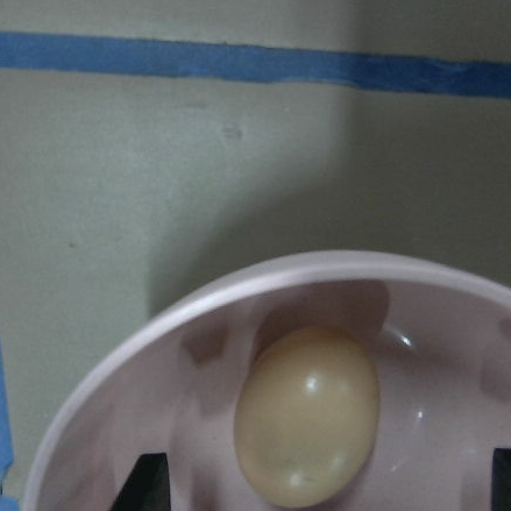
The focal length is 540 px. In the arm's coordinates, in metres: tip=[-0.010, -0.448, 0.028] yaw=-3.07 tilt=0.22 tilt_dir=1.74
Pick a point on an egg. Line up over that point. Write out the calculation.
Egg: pixel (307, 417)
Where the gripper would land: (326, 465)
Error right in the picture ≈ -0.005 m
Error up in the picture ≈ 0.015 m
Picture right, in the arm's axes = (cos(yaw), sin(yaw)) = (cos(-3.07), sin(-3.07)) = (-0.997, -0.072)
Picture up, in the arm's axes = (-sin(yaw), cos(yaw)) = (0.072, -0.997)
Move = error right × picture right + error up × picture up = -0.005 × (-0.997, -0.072) + 0.015 × (0.072, -0.997) = (0.006, -0.015) m
Goal = tip + move = (-0.010, -0.448) + (0.006, -0.015) = (-0.004, -0.463) m
Distance to move = √(0.006² + (-0.015)²) = 0.016 m
Lined up to begin with (within 0.02 m)? 0.016 < 0.02, so yes
